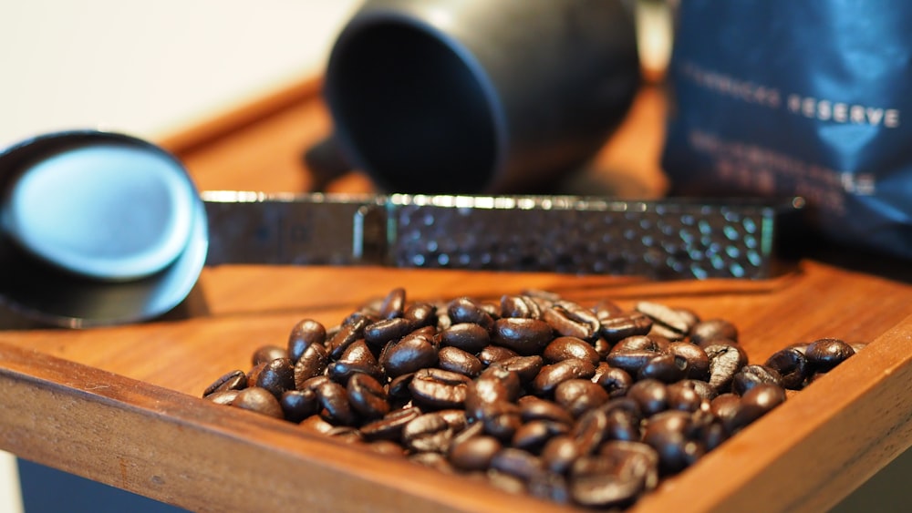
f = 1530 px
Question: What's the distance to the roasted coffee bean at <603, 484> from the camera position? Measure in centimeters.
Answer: 22.9 cm

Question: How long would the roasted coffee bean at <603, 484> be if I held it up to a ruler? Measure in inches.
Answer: 0.4 in

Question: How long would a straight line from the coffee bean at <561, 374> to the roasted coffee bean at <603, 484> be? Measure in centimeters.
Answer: 3.6 cm

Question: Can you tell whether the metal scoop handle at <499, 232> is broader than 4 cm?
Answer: nope

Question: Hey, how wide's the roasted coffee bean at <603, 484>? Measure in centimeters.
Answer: 0.7 cm

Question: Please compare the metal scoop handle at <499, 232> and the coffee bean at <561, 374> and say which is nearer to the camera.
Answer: the coffee bean

